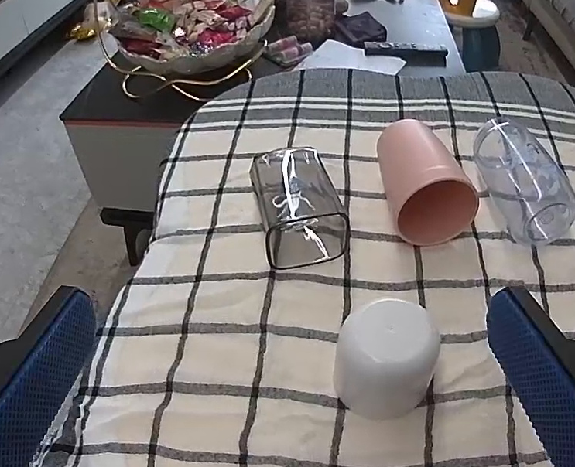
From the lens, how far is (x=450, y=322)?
351 mm

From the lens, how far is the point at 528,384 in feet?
0.29

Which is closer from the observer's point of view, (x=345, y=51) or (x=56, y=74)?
(x=345, y=51)

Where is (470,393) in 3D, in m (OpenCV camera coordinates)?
(0.128, 0.118, 0.309)

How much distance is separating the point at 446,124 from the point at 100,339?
0.42m

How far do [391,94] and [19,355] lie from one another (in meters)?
0.55

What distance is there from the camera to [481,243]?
40.1cm

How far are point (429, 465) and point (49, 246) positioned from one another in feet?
3.53

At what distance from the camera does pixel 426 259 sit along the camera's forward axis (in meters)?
0.39

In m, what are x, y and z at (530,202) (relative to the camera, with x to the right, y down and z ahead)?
(0.200, -0.019, 0.356)

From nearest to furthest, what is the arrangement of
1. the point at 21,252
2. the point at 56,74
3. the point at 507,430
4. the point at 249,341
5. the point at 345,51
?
the point at 507,430, the point at 249,341, the point at 345,51, the point at 21,252, the point at 56,74

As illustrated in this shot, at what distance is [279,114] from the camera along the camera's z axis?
546 mm

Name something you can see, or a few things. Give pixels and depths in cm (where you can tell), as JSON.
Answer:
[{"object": "clear round glass", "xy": [525, 182]}, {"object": "smoky square glass", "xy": [299, 207]}, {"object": "pink cup", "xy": [426, 182], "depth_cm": 35.5}, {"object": "dark coffee table", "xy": [405, 10], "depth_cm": 97.5}, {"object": "white cup", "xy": [388, 358], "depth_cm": 26.8}]

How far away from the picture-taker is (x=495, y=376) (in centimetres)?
31.4

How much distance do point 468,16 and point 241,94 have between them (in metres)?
1.07

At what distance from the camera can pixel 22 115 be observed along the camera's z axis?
152.3 cm

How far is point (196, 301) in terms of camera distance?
0.38 m

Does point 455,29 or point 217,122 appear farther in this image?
point 455,29
